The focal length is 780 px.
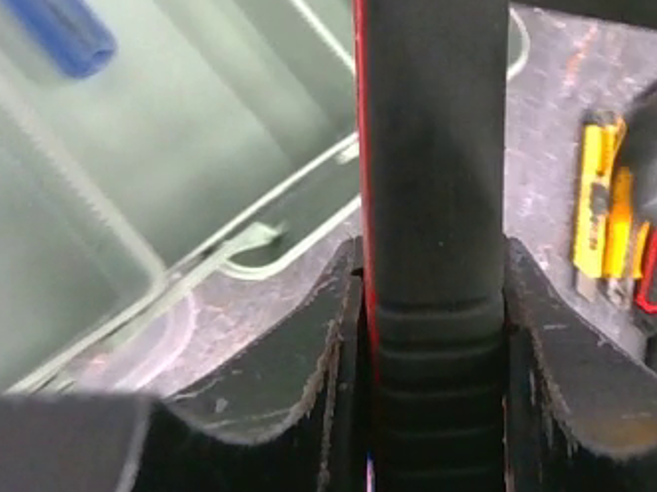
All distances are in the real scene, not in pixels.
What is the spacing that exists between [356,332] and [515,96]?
1.531 feet

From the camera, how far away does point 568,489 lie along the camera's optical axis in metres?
0.061

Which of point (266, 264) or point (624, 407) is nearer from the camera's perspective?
point (624, 407)

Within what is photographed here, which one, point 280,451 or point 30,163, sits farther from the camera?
point 30,163

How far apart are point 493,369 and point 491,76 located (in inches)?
1.46

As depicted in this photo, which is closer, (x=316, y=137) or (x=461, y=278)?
(x=461, y=278)

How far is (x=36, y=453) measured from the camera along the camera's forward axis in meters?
0.036

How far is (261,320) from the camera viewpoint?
453 millimetres

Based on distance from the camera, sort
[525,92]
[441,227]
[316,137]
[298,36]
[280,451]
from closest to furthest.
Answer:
1. [280,451]
2. [441,227]
3. [298,36]
4. [316,137]
5. [525,92]

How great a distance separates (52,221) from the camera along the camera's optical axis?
240 mm

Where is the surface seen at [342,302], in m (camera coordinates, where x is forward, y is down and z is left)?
(0.113, 0.008, -0.002)

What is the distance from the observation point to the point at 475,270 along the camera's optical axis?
0.303 ft

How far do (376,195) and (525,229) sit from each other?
451mm

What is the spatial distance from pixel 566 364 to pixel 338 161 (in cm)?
24.6

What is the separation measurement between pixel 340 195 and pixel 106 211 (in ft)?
0.573

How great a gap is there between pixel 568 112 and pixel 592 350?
49.7cm

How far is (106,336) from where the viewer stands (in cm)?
20.6

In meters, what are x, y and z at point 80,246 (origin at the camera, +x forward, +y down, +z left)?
(0.241, 0.000, 0.071)

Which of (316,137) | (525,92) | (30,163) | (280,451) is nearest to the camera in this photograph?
(280,451)

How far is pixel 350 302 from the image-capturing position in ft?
0.372

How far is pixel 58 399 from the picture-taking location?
0.037 m

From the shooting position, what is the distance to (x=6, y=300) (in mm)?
234

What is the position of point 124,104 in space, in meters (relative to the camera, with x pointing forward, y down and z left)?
(0.317, -0.056, 0.079)
